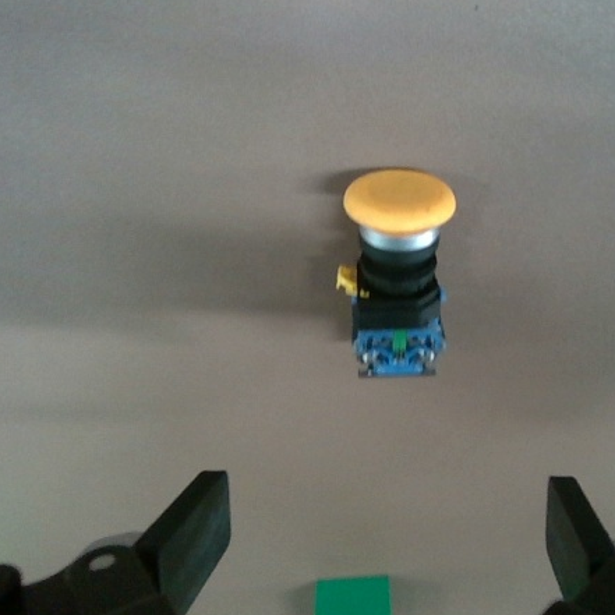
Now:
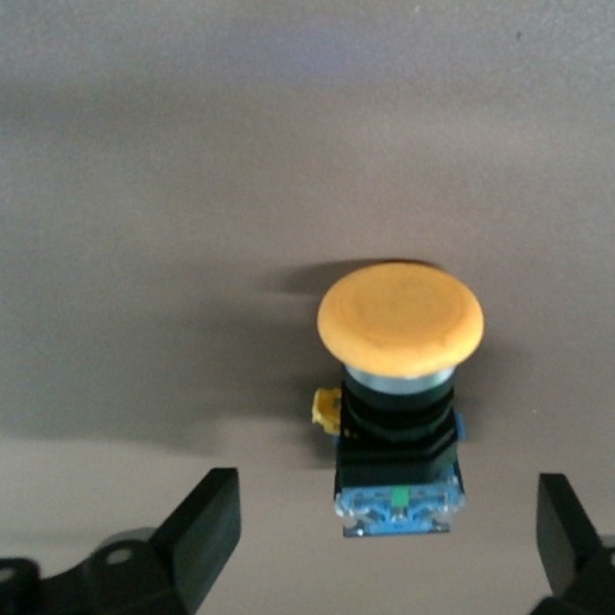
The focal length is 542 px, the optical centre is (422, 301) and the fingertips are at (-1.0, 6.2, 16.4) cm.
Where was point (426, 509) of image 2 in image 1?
[418, 354]
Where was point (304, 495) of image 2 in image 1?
[327, 366]
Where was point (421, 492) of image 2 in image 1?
[415, 338]
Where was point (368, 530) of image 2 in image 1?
[376, 371]
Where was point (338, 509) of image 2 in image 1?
[354, 352]
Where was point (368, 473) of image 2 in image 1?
[377, 320]
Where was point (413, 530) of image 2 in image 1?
[409, 372]
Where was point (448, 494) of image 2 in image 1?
[434, 340]
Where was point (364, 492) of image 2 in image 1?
[374, 336]
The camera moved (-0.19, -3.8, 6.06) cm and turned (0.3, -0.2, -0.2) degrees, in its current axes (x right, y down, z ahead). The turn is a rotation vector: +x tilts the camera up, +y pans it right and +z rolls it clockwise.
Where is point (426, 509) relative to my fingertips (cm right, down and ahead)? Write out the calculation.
Same point in image 1: (418, 354)
Lens distortion: small
Corrected for the turn = (418, 354) rotated by (-0.3, 0.2, 0.2) degrees = (420, 357)
Shift in y = 357 - 509 = -152 px
Pixels from centre = 357 - 301 = 56 px
Depth = (focal length * move down - pixels from centre * move ahead) / shift = (542 * (-3.8) - 56 * 6.06) / (-152) = (-2059.6 - 339.36) / (-152) = -2398.96 / (-152) = 15.8 cm
Right of the camera = (x - centre x) * depth / focal length = (426 - 422) * 15.8 / 542 = 0.1 cm
Down from the camera = (y - centre y) * depth / focal length = (509 - 301) * 15.8 / 542 = 6.1 cm
From the fingertips = (right, down, depth) - fingertips = (0.1, 6.1, 15.8) - (-1.0, 6.2, 16.4) = (1.1, -0.1, -0.6) cm
Between the fingers? yes
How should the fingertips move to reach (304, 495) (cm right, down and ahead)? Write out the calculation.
Same point in image 1: (327, 366)
Lens distortion: small
Corrected for the turn = (327, 366) rotated by (-0.3, 0.2, 0.2) degrees = (329, 369)
Shift in y = 369 - 495 = -126 px
Pixels from centre = 369 - 301 = 68 px
Depth = (focal length * move down - pixels from centre * move ahead) / shift = (542 * (-3.8) - 68 * 6.06) / (-126) = (-2059.6 - 412.08) / (-126) = -2471.68 / (-126) = 19.6 cm
Right of the camera = (x - centre x) * depth / focal length = (304 - 422) * 19.6 / 542 = -4.3 cm
Down from the camera = (y - centre y) * depth / focal length = (495 - 301) * 19.6 / 542 = 7.0 cm
From the fingertips = (right, down, depth) - fingertips = (-4.3, 7.0, 19.6) - (-1.0, 6.2, 16.4) = (-3.3, 0.8, 3.2) cm
Between the fingers? no
